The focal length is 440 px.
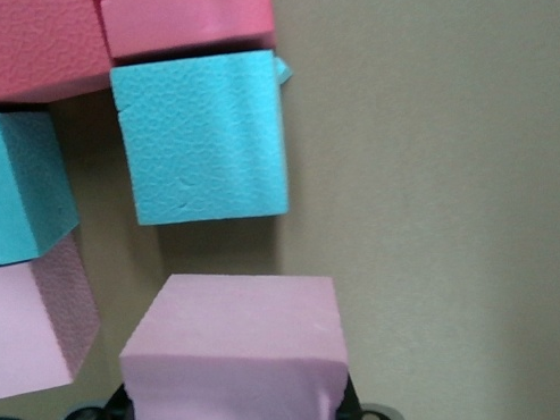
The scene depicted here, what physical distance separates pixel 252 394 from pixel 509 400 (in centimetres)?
20.0

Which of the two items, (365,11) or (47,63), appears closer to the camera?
(47,63)

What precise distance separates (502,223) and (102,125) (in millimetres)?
209

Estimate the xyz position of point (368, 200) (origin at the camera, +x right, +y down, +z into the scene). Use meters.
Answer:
(0.045, -0.005, 0.226)

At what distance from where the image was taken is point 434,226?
228mm

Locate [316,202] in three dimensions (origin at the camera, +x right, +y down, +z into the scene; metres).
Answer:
(0.018, -0.004, 0.227)

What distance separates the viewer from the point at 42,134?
203mm

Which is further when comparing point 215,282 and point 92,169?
point 92,169

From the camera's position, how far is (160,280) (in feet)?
0.784

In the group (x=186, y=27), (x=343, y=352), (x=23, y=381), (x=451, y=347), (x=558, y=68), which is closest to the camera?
(x=343, y=352)

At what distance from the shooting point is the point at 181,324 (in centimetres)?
13.2

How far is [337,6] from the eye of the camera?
0.205 m

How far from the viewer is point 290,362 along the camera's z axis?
4.63 inches

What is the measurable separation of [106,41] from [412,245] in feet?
0.558

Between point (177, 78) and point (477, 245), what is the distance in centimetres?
17.0

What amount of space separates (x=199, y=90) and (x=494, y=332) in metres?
0.202

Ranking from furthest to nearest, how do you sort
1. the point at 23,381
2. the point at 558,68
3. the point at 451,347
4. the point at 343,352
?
1. the point at 451,347
2. the point at 558,68
3. the point at 23,381
4. the point at 343,352

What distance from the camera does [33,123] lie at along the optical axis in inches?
7.66

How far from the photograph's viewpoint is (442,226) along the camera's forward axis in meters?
0.228

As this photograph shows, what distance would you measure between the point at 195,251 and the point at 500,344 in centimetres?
17.6

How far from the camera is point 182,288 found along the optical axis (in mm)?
155

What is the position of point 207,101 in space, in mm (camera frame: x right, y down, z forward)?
(-26, -38, 157)
